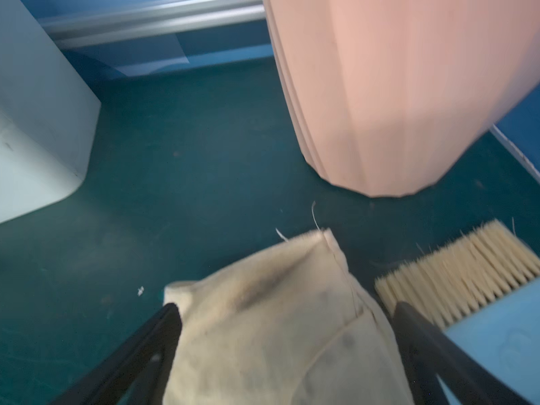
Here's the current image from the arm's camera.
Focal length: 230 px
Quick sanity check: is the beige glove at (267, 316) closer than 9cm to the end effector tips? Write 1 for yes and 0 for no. 1
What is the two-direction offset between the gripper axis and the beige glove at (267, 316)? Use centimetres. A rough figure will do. The gripper should go 1cm to the left and 5cm down.
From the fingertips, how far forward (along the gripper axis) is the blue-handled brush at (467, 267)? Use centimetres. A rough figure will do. 6cm in the pointing direction.
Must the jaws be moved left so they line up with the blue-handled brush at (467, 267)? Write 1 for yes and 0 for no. 0
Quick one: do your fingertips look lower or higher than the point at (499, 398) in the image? In the image, the fingertips appear higher than the point at (499, 398).
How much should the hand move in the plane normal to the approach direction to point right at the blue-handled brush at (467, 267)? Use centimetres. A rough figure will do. Move 13cm to the right and 3cm down.
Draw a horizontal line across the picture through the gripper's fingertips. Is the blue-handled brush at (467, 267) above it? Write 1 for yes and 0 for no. 1.
